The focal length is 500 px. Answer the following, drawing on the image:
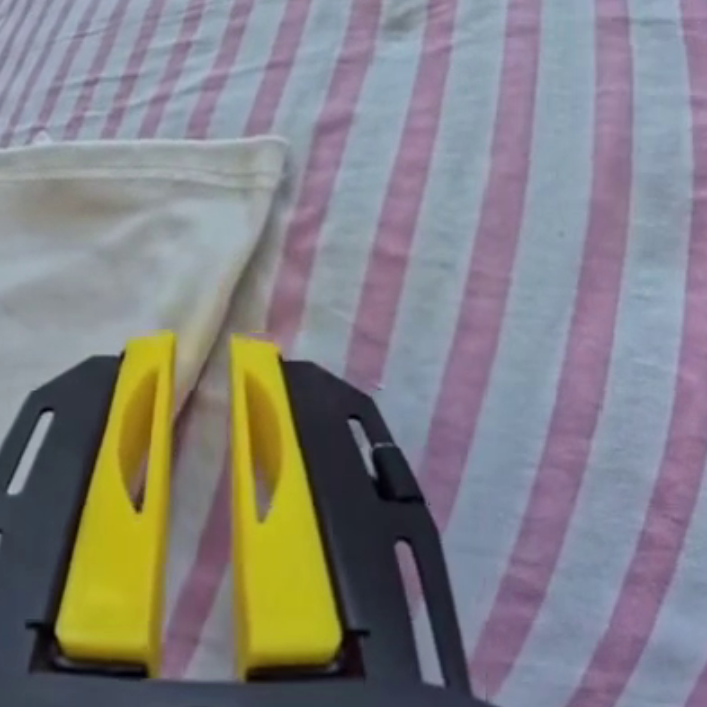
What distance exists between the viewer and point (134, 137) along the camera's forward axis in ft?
0.892

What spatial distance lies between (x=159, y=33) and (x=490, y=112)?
0.232m

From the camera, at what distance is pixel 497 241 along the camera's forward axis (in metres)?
0.196

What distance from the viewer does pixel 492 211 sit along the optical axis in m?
0.199

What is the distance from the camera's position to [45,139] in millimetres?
287

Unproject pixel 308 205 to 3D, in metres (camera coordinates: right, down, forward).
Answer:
(-0.019, -0.067, 0.226)

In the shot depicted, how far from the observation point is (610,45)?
191 mm

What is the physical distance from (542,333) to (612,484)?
5.8cm

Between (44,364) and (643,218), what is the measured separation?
0.298 meters

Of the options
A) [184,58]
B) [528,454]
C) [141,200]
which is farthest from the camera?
[184,58]

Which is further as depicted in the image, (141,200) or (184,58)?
(184,58)

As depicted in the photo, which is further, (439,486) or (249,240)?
(249,240)

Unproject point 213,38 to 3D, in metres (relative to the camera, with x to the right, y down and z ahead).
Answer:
(-0.075, -0.193, 0.266)

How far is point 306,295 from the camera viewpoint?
220mm

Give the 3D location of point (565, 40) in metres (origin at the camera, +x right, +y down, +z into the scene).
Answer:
(0.104, -0.134, 0.198)

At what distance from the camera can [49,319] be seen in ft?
0.819

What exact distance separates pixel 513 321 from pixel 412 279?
0.043m

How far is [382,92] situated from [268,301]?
0.113m

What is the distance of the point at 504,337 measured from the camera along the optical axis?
0.189 meters

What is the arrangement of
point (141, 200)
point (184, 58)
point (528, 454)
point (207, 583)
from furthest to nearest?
point (184, 58) → point (141, 200) → point (207, 583) → point (528, 454)

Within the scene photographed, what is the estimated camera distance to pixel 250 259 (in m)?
0.232

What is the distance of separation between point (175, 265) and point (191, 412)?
7.1cm

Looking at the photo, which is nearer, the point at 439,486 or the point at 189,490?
the point at 439,486
